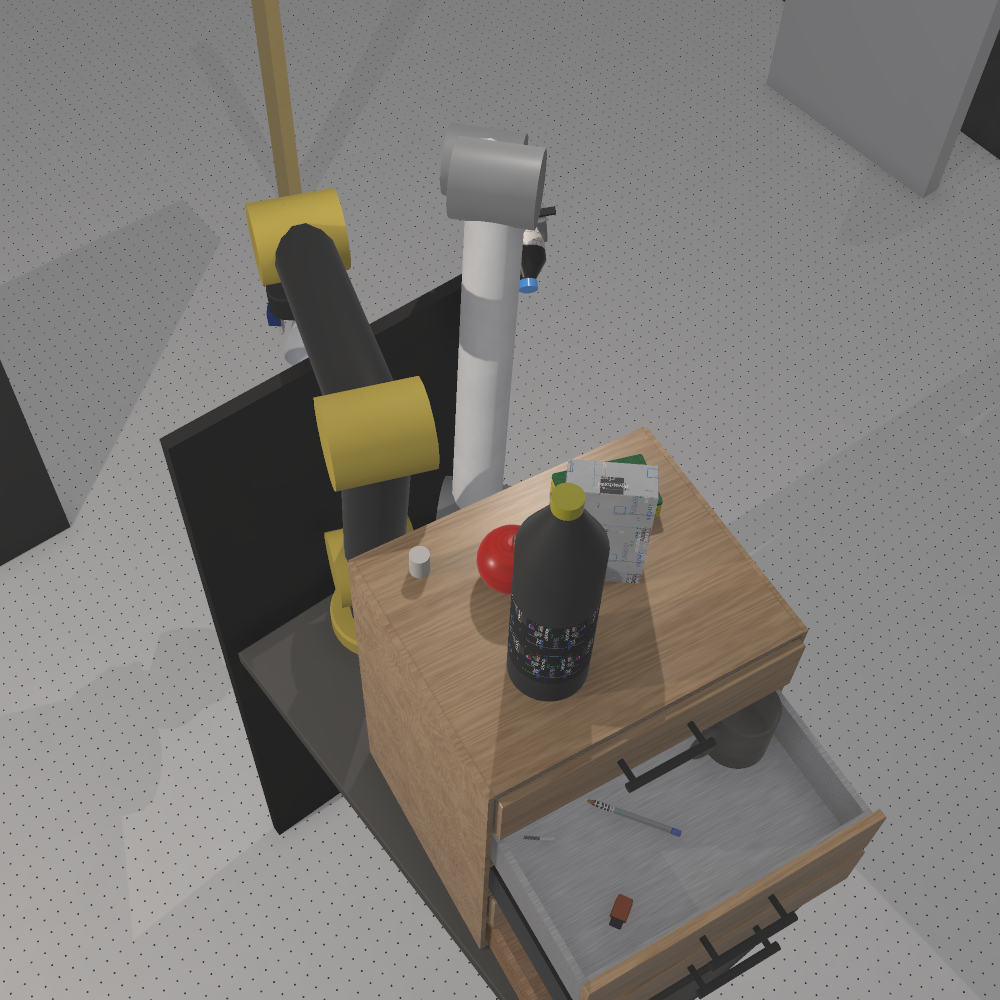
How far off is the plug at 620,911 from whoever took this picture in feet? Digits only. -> 4.8
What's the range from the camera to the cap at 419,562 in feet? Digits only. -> 4.8
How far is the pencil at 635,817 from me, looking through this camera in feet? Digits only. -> 5.0
